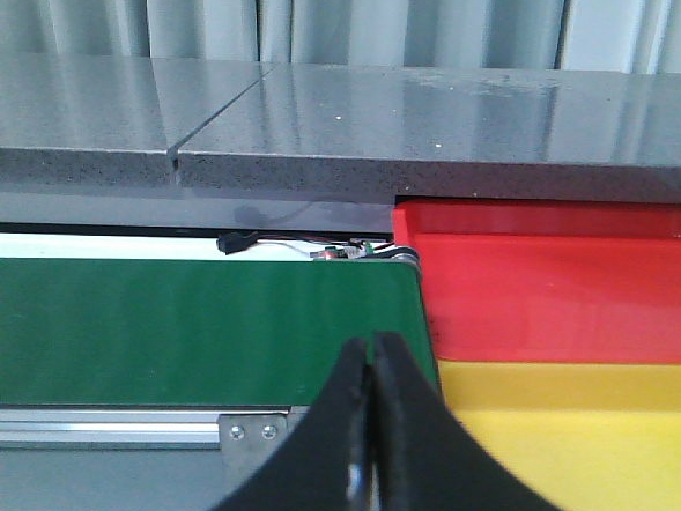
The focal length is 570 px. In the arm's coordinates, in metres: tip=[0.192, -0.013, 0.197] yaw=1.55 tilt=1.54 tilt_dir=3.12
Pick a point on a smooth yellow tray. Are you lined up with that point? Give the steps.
Smooth yellow tray: pixel (607, 439)
Going straight down, the gripper lands: below the image
Gap right in the image ≈ 0.144 m
Gap up in the image ≈ 0.182 m
Image right, in the arm's axes = (cos(yaw), sin(yaw)) = (cos(1.55), sin(1.55)) = (0.021, 1.000)
Image up, in the arm's axes = (-sin(yaw), cos(yaw)) = (-1.000, 0.021)
Move = gap right × image right + gap up × image up = 0.144 × (0.021, 1.000) + 0.182 × (-1.000, 0.021) = (-0.179, 0.148) m
Goal = tip + move = (0.192, -0.013) + (-0.179, 0.148) = (0.013, 0.135) m
Distance to move = √((-0.179)² + 0.148²) = 0.232 m
Lined up (within 0.02 m)? 0.232 ≥ 0.02, so no
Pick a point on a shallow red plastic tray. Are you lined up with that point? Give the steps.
Shallow red plastic tray: pixel (530, 281)
Going straight down, the gripper lands: below the image
Gap right in the image ≈ 0.144 m
Gap up in the image ≈ 0.369 m
Image right, in the arm's axes = (cos(yaw), sin(yaw)) = (cos(1.55), sin(1.55)) = (0.021, 1.000)
Image up, in the arm's axes = (-sin(yaw), cos(yaw)) = (-1.000, 0.021)
Move = gap right × image right + gap up × image up = 0.144 × (0.021, 1.000) + 0.369 × (-1.000, 0.021) = (-0.366, 0.152) m
Goal = tip + move = (0.192, -0.013) + (-0.366, 0.152) = (-0.174, 0.139) m
Distance to move = √((-0.366)² + 0.152²) = 0.396 m
Lined up (within 0.02 m)? 0.396 ≥ 0.02, so no
